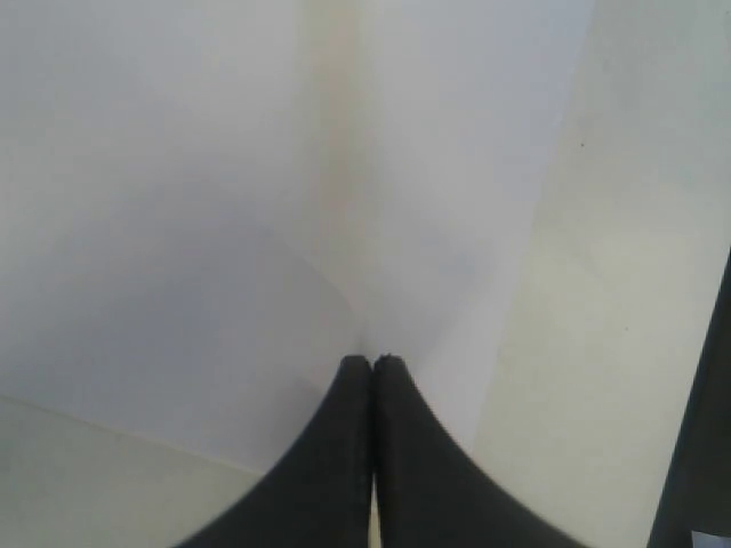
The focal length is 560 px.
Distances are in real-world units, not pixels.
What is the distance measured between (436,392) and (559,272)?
0.195 ft

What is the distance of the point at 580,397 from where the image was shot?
0.572ft

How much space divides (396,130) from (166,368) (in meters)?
0.08

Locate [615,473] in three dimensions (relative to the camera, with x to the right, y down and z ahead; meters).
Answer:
(0.080, 0.071, 0.180)

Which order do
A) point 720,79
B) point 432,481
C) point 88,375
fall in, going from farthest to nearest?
point 720,79, point 88,375, point 432,481

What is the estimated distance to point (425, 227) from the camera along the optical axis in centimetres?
14.8

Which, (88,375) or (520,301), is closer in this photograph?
(88,375)

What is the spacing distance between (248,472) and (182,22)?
0.09 metres

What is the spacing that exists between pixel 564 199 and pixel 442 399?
78 mm

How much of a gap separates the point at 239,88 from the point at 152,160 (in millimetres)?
26

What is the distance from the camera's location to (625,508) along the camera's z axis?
182mm

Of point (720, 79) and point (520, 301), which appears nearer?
point (520, 301)

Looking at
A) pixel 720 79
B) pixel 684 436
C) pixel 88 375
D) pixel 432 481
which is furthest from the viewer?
pixel 720 79

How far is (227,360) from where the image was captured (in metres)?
0.12

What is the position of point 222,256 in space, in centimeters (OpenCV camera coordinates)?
(-3.0, 0.2, 11.7)

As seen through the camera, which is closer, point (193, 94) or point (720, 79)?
point (193, 94)

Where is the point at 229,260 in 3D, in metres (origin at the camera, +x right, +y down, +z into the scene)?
(-0.028, 0.003, 0.118)

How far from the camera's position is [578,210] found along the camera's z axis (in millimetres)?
183

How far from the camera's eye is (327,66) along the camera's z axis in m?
0.14

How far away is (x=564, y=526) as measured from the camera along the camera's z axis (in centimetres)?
16.6

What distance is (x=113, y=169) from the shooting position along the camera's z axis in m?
0.11

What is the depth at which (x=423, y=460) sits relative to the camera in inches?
3.06

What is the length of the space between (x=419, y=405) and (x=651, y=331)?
0.14 meters
